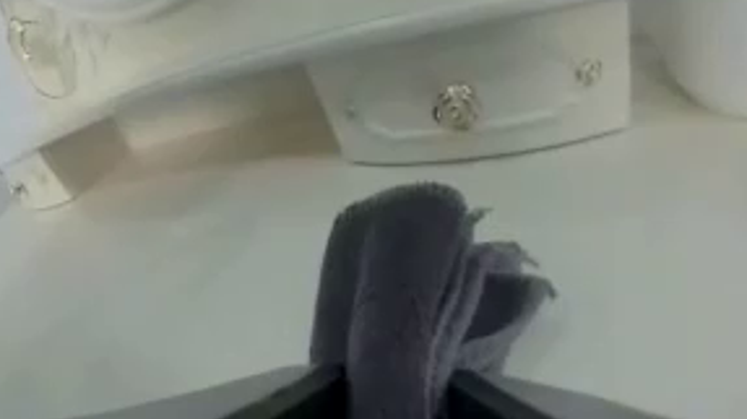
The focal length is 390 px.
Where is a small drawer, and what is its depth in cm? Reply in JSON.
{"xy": [527, 84], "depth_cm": 18.5}
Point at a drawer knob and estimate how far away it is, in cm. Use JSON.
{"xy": [456, 110], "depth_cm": 19.2}
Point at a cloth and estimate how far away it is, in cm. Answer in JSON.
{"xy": [415, 300], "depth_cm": 10.3}
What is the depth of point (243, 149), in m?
0.340
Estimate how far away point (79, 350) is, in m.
0.184
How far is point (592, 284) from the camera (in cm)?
13.6
